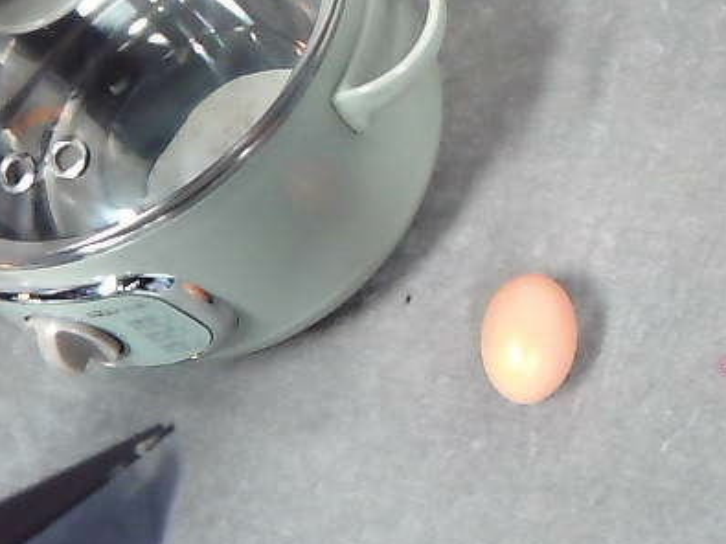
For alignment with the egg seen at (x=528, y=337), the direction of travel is right.
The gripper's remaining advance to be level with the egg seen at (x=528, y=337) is 8.1 inches.
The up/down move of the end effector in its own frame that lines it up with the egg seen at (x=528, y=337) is 3.0 inches down.
